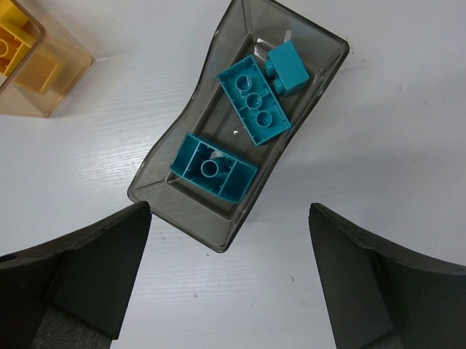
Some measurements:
From the fingertips, how far forward (along the gripper axis) is the amber bin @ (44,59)? Reply in plain English.
Answer: 4.5 inches forward.
The amber bin - right of the hand or not? Write 1 for yes and 0 for no.
Answer: 0
